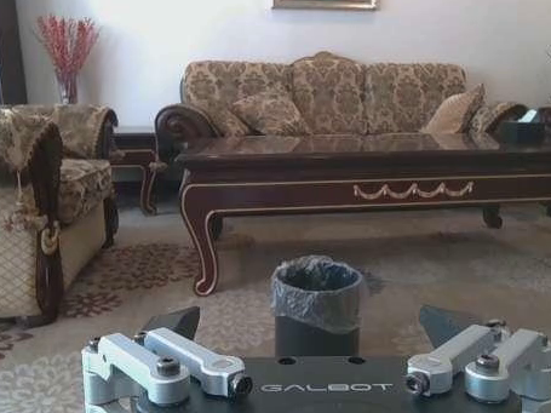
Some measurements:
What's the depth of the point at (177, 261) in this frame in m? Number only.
2.11

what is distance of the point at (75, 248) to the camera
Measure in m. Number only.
1.78

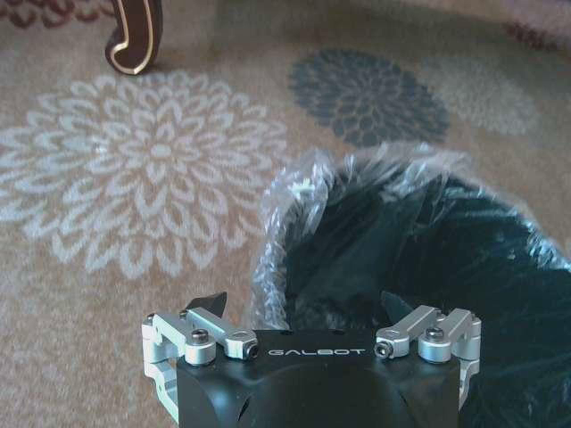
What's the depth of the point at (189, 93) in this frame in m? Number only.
0.66

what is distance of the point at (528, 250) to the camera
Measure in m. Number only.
0.26

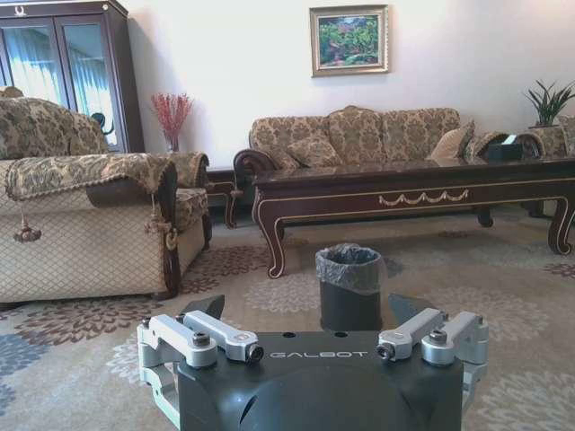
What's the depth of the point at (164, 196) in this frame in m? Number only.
1.58

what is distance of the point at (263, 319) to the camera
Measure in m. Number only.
1.39

